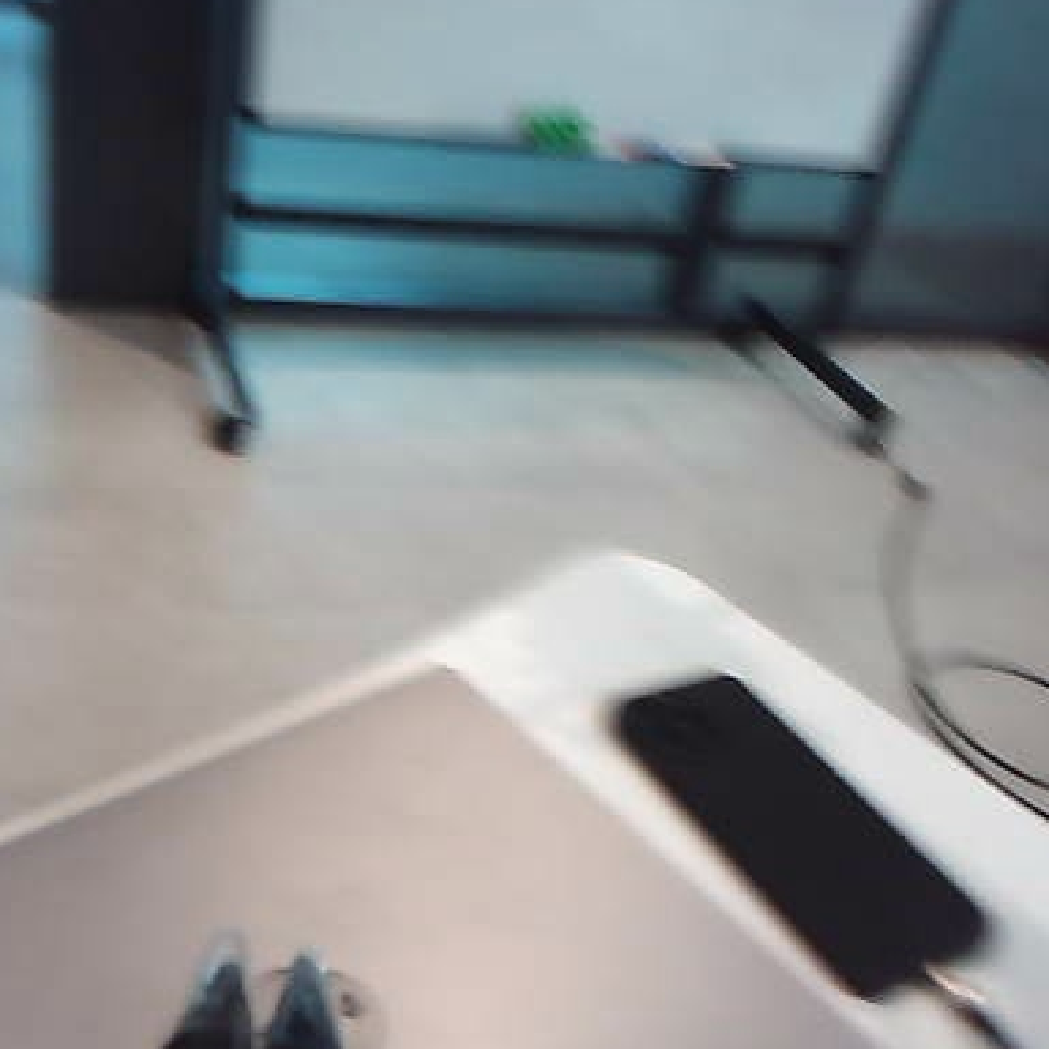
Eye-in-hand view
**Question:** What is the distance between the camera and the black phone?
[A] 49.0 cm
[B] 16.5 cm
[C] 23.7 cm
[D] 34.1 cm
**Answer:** A

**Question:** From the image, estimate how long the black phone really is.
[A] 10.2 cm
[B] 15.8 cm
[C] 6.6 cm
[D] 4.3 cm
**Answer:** B

